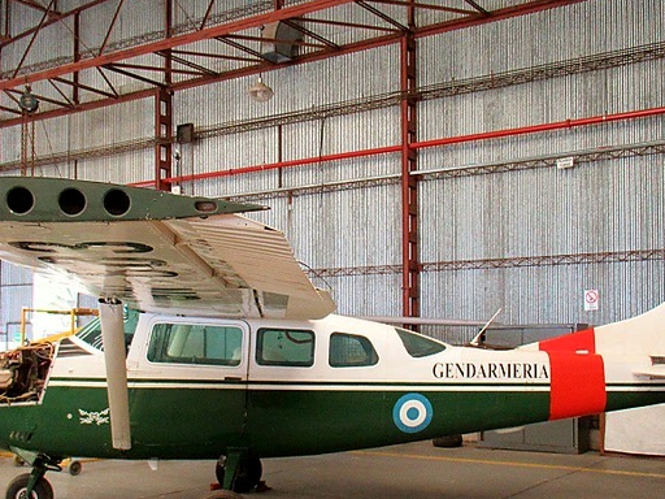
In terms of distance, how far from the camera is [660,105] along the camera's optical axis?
12004 millimetres

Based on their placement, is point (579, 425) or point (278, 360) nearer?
point (278, 360)

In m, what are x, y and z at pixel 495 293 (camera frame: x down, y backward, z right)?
(0.75, -13.18, 2.76)

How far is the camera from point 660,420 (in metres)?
11.1

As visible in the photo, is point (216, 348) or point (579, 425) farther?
point (579, 425)

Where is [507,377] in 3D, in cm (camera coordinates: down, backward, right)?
(124, -744, 169)

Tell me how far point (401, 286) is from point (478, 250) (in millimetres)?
1566

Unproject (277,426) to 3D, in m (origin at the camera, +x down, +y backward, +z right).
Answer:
(1.66, -7.17, -0.52)

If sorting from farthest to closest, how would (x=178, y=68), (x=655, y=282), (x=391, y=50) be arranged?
(x=178, y=68), (x=391, y=50), (x=655, y=282)

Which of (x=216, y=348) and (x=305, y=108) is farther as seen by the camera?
(x=305, y=108)

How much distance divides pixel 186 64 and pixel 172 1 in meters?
1.44

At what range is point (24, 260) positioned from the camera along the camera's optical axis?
217 inches

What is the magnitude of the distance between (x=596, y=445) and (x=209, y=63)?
10867 millimetres

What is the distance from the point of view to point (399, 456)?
11.6 meters

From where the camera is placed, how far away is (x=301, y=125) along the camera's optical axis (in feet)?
51.0

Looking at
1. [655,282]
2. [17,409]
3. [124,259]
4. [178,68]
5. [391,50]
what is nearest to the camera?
[124,259]

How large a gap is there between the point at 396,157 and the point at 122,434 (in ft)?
30.5

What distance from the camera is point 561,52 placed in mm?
12923

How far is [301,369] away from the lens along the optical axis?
7248 mm

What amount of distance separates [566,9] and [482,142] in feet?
7.97

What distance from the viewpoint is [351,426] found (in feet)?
23.9

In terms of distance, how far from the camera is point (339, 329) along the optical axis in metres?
7.49

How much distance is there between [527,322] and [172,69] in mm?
8641
